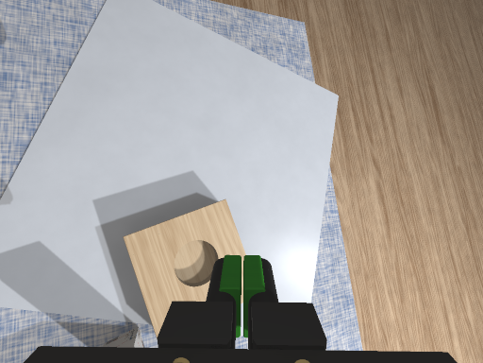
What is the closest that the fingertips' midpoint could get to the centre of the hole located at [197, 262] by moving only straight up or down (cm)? 1.9
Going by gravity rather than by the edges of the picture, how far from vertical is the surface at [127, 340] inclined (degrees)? 0
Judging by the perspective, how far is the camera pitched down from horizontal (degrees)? 68
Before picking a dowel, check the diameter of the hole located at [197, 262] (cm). 5.3
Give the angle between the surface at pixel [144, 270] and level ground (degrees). 0
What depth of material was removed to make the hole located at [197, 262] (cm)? 1.7
